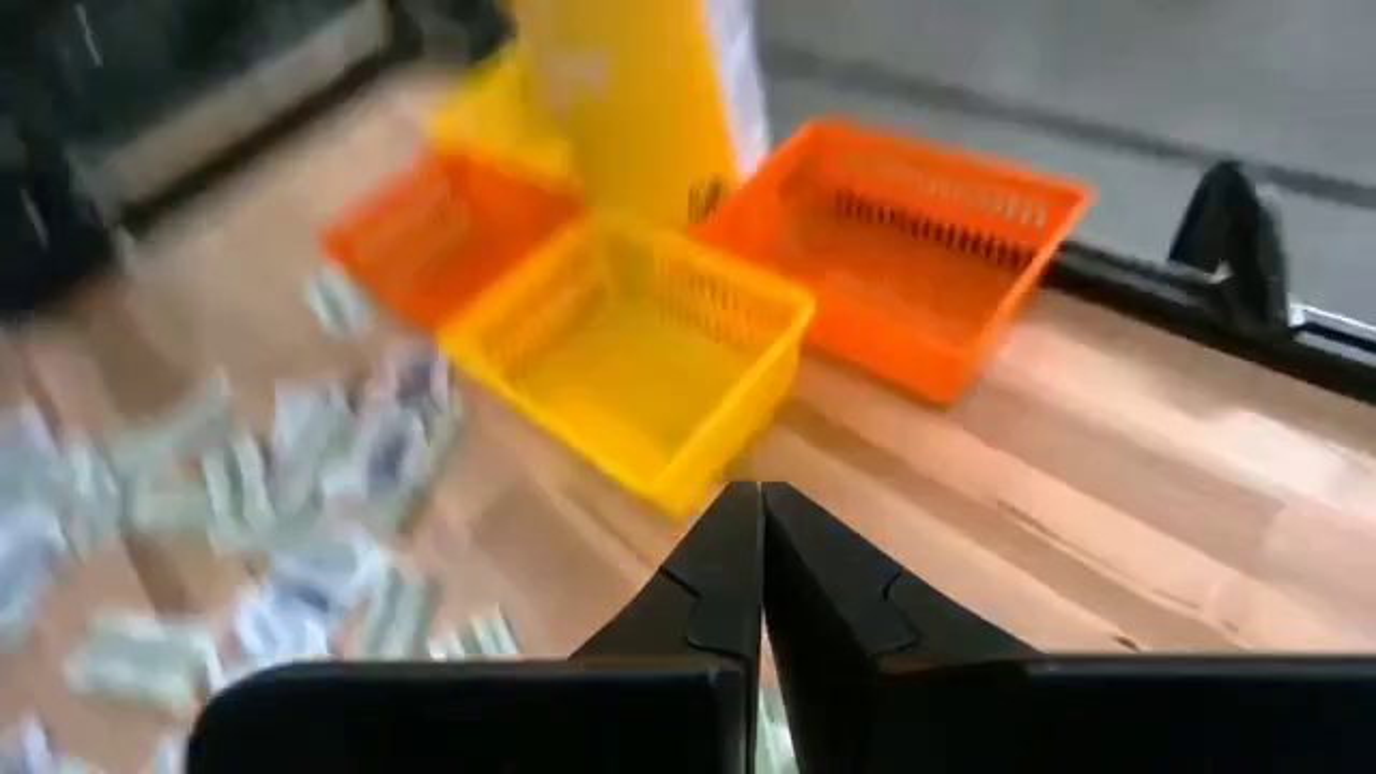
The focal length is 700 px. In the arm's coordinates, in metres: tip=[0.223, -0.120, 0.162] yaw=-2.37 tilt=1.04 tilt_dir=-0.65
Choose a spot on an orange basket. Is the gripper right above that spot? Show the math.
Orange basket: pixel (919, 228)
Going straight down, the gripper lands at: (850, 739)
Error right in the image ≈ 0.069 m
Error up in the image ≈ 0.245 m
Image right, in the arm's axes = (cos(yaw), sin(yaw)) = (cos(-2.37), sin(-2.37)) = (-0.717, -0.697)
Image up, in the arm's axes = (-sin(yaw), cos(yaw)) = (0.697, -0.717)
Move = error right * image right + error up * image up = 0.069 * (-0.717, -0.697) + 0.245 * (0.697, -0.717) = (0.121, -0.224) m
Target = tip + move = (0.223, -0.120) + (0.121, -0.224) = (0.344, -0.344) m
Length of the move = sqrt(0.121^2 + (-0.224)^2) = 0.255 m
Lined up (within 0.02 m)? 0.255 >= 0.02, so no
